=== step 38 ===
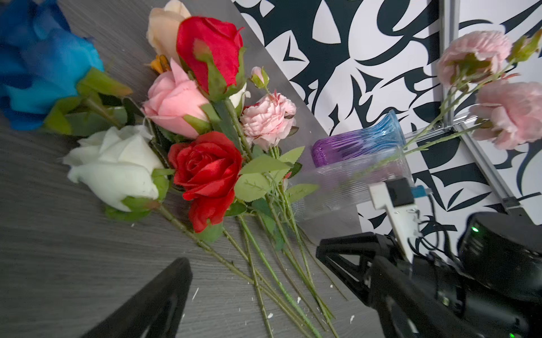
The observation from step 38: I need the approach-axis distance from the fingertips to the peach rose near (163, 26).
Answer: 13.6 centimetres.
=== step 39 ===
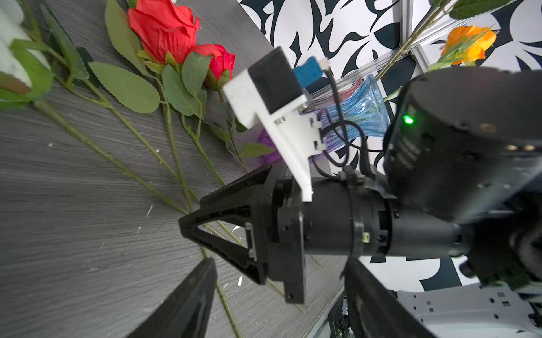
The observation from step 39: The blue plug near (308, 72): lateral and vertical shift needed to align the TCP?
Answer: Right: 2.1 centimetres / up: 8.1 centimetres.
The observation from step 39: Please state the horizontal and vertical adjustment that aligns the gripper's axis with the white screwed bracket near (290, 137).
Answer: Right: 1.0 centimetres / up: 4.3 centimetres.
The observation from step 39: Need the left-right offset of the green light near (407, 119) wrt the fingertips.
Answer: Right: 6.4 centimetres.
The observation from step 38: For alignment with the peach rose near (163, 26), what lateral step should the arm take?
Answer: Left: 9.7 centimetres.
